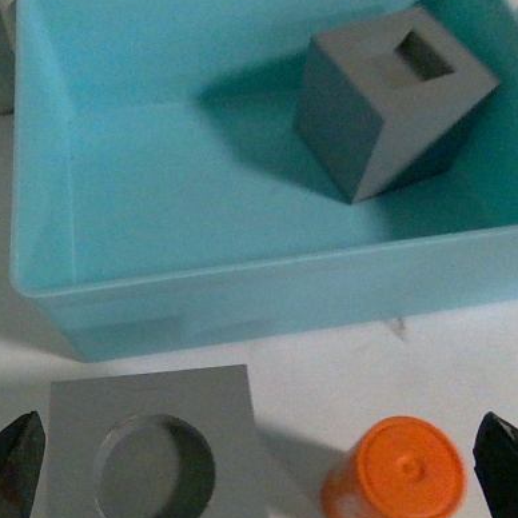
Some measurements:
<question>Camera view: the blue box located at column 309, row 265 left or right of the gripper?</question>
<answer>right</answer>
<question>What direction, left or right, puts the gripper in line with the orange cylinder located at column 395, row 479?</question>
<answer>right</answer>
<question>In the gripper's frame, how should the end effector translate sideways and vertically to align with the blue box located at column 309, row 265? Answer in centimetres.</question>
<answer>4.2 cm right, 3.8 cm down</answer>
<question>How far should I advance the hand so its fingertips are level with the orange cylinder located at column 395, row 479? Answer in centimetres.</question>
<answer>about 7.7 cm</answer>
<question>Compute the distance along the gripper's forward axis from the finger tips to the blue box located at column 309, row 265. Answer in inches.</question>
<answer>about 5.8 in</answer>
